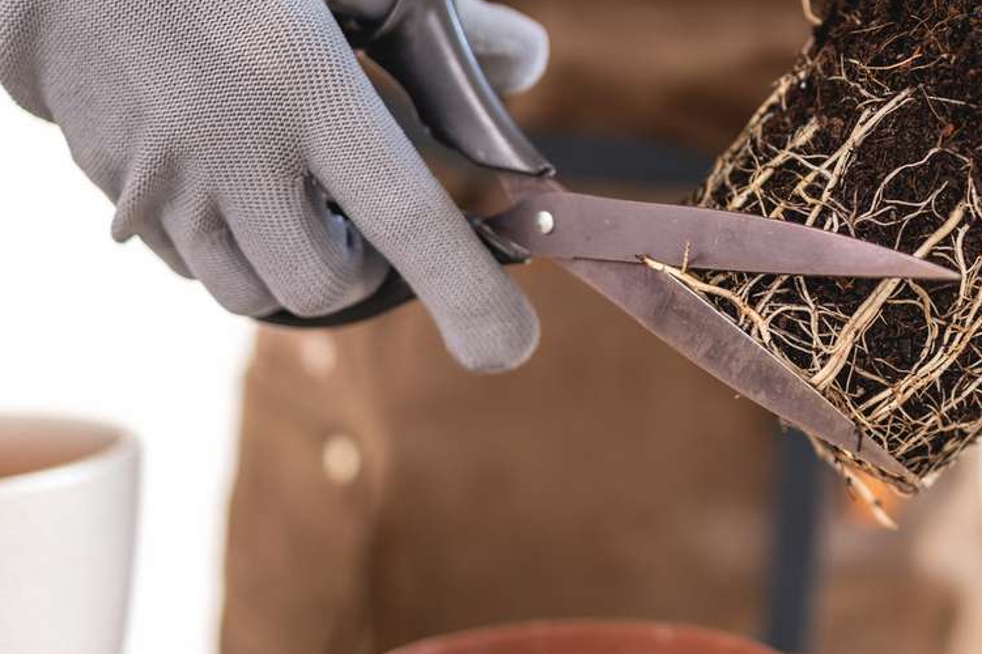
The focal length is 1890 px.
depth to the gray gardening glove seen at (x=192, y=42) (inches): 19
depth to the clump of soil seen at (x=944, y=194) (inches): 18
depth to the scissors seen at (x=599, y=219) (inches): 19
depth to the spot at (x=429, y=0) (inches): 20
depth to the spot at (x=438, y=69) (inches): 20
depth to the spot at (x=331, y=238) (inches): 20
